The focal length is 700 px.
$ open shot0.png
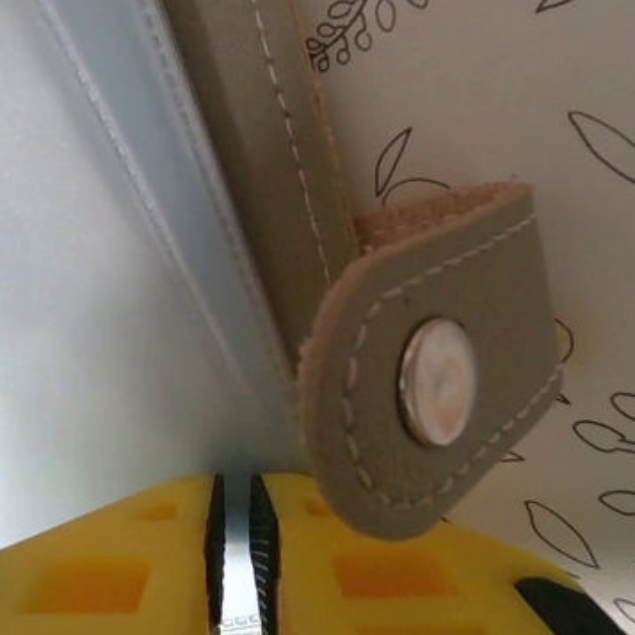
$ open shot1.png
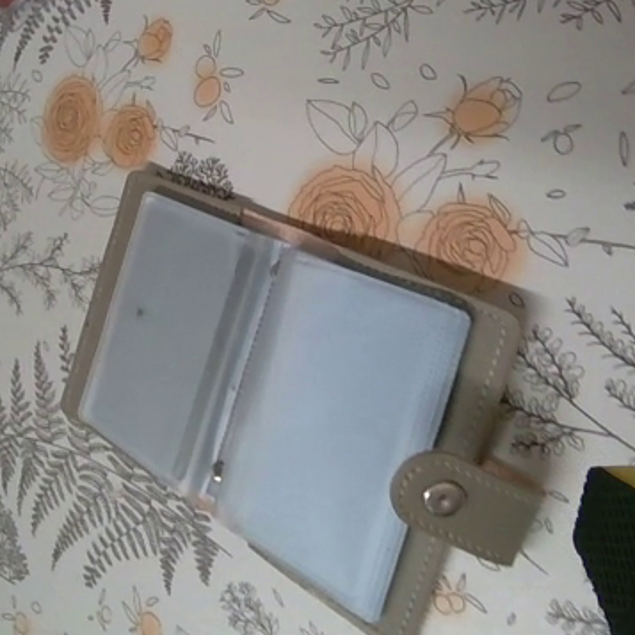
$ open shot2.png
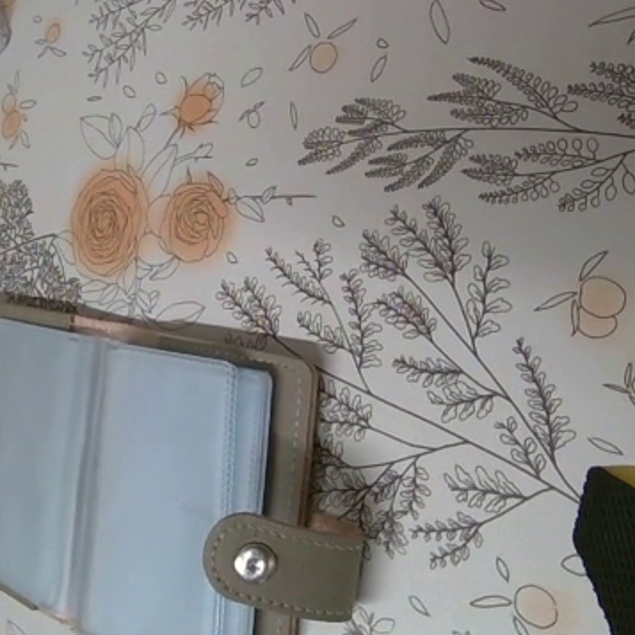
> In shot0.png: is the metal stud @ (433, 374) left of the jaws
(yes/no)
no
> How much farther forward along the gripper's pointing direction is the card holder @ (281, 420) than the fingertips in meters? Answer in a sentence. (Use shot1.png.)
Measured along the approach axis, the fingertips are short of the card holder @ (281, 420) by 0.101 meters.
